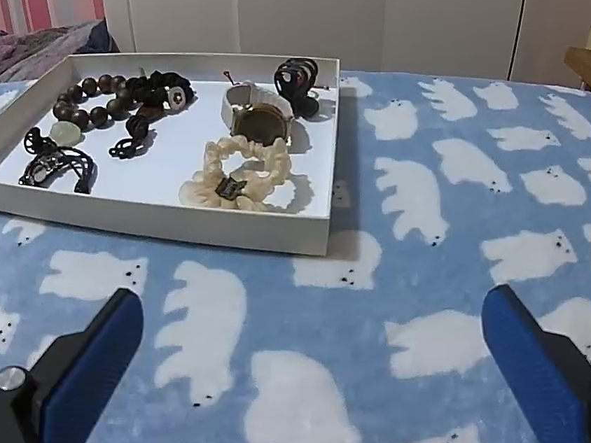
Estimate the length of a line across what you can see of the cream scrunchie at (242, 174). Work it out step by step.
Real size ~ 6.4 cm
Edge pixels: (201, 169), (289, 177)
Apparent size = sqrt((289 - 201)**2 + (177 - 169)**2) = 88 px
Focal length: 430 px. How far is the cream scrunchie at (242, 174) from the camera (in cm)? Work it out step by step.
Depth = focal length * real size / apparent size = 430 * 6.4 / 88 = 31.3 cm
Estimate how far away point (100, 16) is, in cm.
167.6
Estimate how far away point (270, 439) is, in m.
0.179
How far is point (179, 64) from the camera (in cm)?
46.2
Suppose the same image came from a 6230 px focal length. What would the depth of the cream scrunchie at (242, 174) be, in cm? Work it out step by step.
Depth = focal length * real size / apparent size = 6230 * 6.4 / 88 = 453.1 cm
